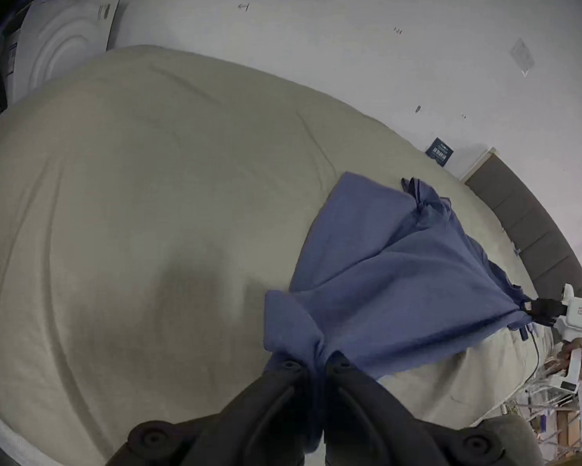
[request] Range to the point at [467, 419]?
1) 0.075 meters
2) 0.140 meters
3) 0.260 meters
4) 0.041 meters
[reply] 2
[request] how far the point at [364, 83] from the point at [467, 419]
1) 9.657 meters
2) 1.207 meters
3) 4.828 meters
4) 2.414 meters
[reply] 2
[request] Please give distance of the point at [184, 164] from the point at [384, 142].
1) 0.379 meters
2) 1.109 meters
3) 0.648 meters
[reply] 3
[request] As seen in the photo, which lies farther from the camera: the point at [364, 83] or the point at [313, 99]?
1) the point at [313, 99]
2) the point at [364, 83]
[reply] 2
